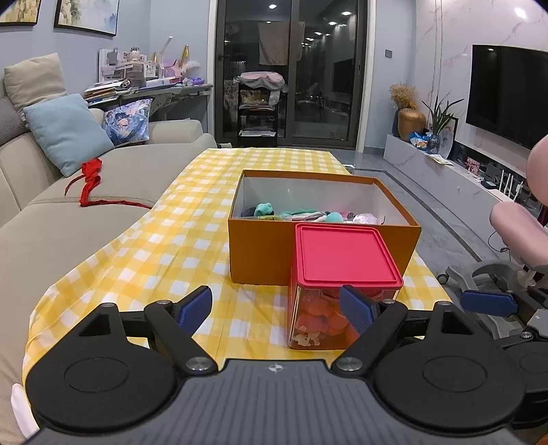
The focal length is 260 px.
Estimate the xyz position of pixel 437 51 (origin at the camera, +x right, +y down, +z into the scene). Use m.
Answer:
(1.529, -1.664, 1.602)

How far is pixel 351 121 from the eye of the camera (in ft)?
8.752

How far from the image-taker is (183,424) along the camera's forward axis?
36mm

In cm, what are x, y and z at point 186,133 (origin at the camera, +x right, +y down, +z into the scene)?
(-48.9, -52.3, 129.2)

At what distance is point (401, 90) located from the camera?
2084mm

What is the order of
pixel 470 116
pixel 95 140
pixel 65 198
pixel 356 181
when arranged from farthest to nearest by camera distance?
pixel 470 116 > pixel 95 140 > pixel 65 198 > pixel 356 181

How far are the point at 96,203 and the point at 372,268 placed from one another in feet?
2.310

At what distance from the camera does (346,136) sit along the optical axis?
2.788 meters

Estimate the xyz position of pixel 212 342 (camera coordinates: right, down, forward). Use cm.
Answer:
(-7.8, 14.4, 29.2)

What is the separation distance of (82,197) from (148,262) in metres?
0.416

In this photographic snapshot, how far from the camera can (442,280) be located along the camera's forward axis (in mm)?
923

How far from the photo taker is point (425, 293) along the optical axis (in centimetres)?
37.1

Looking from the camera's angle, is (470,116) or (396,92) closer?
(470,116)

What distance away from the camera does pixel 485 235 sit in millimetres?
1205

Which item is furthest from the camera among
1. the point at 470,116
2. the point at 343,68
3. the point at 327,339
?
the point at 343,68

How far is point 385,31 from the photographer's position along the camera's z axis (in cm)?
196.5

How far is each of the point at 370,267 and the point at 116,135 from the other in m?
1.411

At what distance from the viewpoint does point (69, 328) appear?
0.841ft

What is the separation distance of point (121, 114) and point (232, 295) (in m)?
1.354

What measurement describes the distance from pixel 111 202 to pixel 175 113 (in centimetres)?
215.4

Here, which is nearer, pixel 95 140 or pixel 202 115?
pixel 95 140

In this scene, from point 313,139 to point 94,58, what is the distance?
7.780 ft
